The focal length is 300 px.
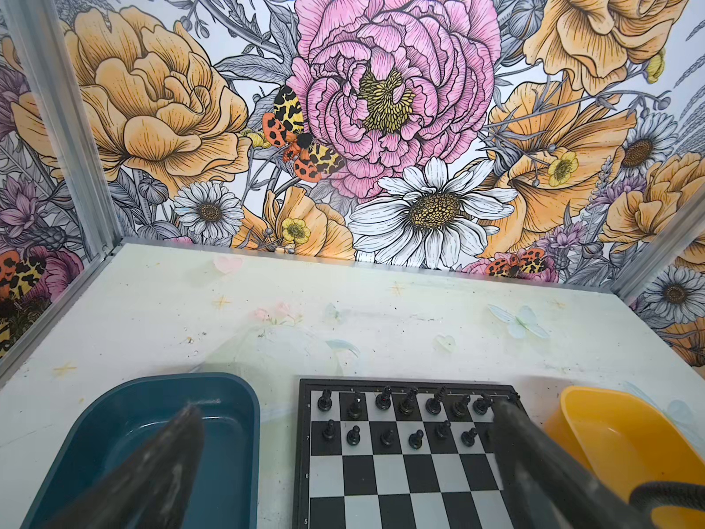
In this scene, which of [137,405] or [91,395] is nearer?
[137,405]

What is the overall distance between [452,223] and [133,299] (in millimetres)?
601

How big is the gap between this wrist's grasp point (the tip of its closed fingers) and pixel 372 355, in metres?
0.39

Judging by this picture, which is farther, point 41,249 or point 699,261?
point 699,261

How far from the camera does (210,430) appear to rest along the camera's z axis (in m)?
0.35

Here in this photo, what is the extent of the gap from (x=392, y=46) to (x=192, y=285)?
0.49 m

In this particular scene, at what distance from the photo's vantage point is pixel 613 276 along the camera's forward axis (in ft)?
2.55

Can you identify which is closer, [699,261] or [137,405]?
[137,405]

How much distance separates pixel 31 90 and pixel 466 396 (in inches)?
28.04

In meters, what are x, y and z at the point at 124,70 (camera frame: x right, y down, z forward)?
(-0.344, -0.274, 0.437)

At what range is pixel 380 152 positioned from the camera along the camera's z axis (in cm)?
53.6

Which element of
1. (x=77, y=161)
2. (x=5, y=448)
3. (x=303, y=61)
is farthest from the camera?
(x=77, y=161)

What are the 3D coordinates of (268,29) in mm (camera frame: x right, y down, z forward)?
(-123, -319, 421)

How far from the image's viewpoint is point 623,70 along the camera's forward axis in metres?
0.49

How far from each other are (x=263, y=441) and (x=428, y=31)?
22.45 inches

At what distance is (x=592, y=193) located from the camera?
2.044 ft

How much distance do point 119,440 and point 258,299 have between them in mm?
245

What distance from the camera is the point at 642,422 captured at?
0.43 metres

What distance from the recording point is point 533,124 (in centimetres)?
52.8

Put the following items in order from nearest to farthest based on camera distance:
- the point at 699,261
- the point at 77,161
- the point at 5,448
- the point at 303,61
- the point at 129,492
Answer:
the point at 129,492 < the point at 5,448 < the point at 303,61 < the point at 77,161 < the point at 699,261

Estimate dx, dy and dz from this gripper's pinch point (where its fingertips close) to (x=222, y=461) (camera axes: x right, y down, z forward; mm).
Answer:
(-140, 152, 233)

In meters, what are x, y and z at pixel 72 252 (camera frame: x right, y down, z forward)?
(-0.492, -0.019, 0.517)

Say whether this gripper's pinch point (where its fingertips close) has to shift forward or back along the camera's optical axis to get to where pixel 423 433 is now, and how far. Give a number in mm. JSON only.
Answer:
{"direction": "forward", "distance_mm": 260}

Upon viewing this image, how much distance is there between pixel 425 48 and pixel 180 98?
39.1cm

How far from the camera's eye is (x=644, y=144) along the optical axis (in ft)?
1.86

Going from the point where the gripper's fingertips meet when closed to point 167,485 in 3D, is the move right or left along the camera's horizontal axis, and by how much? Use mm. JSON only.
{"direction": "left", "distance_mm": 46}

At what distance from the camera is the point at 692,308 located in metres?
0.66
